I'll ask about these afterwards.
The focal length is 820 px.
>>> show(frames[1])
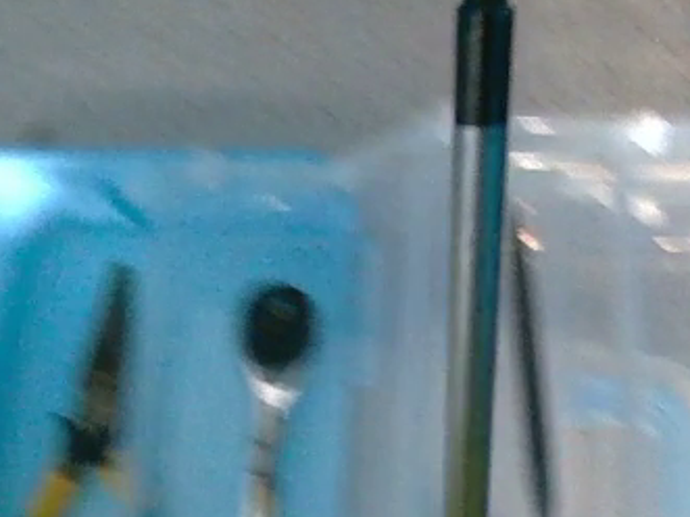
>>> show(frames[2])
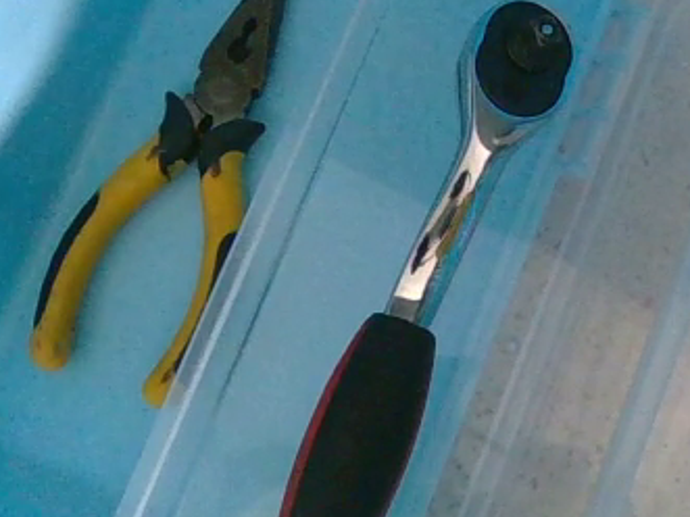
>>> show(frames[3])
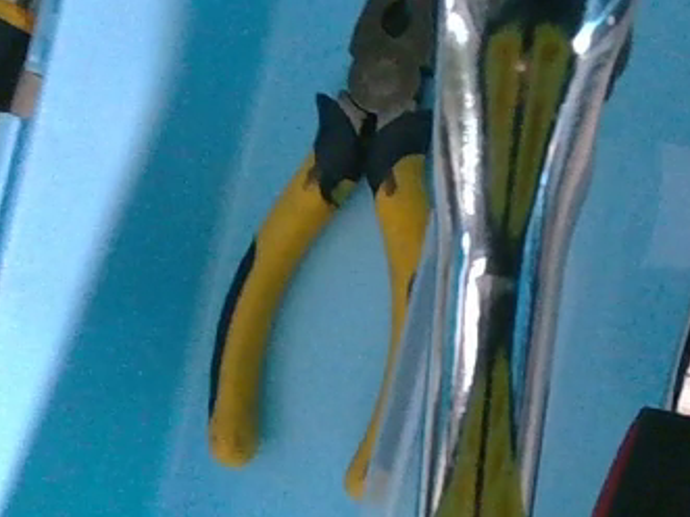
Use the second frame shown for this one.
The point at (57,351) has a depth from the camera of 0.265 m.
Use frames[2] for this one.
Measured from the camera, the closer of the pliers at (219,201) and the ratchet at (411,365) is the ratchet.
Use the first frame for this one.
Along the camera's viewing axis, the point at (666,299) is 0.337 m out.
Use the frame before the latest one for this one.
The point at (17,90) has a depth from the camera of 0.244 m.
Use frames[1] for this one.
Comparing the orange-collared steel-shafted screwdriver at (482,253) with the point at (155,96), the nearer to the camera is the orange-collared steel-shafted screwdriver at (482,253).
